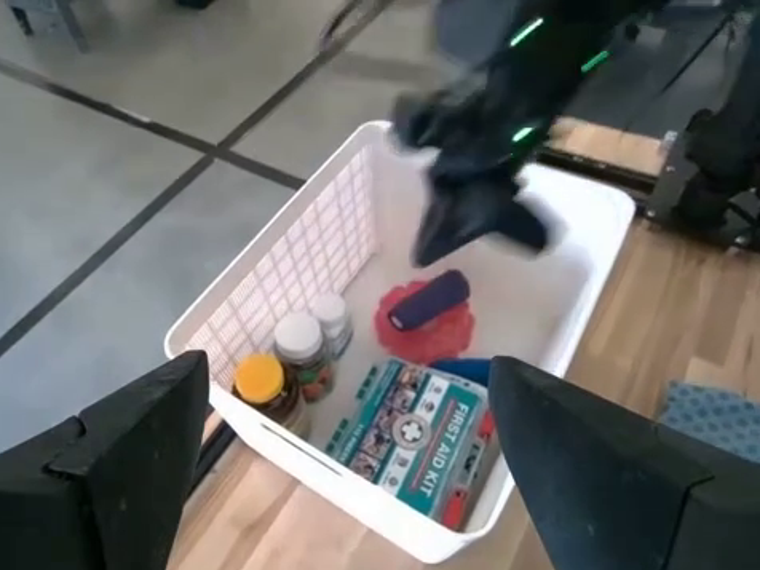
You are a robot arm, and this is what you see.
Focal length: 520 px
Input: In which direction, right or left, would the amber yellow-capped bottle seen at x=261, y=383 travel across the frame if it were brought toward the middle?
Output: Right
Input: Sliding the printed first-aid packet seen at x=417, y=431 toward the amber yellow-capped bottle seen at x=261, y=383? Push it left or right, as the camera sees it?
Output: Left
